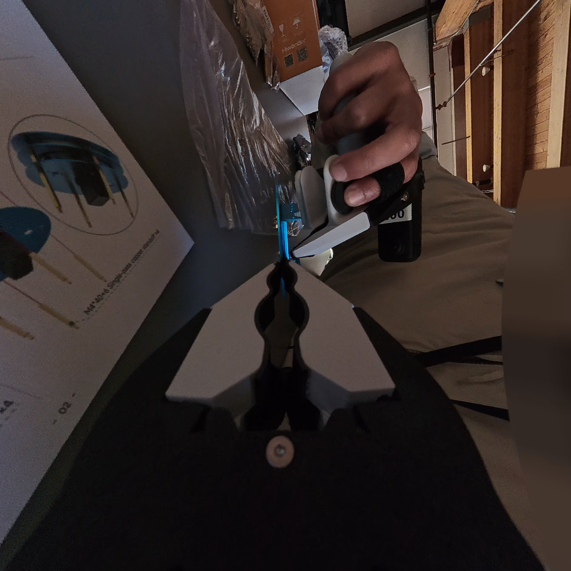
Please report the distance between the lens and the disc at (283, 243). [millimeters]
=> 134 mm
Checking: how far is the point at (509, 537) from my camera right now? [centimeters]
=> 4.2 cm
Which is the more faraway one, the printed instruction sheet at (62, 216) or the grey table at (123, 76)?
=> the grey table
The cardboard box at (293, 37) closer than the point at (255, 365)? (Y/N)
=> N
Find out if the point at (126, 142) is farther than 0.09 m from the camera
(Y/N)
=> Y
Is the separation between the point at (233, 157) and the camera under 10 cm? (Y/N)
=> N
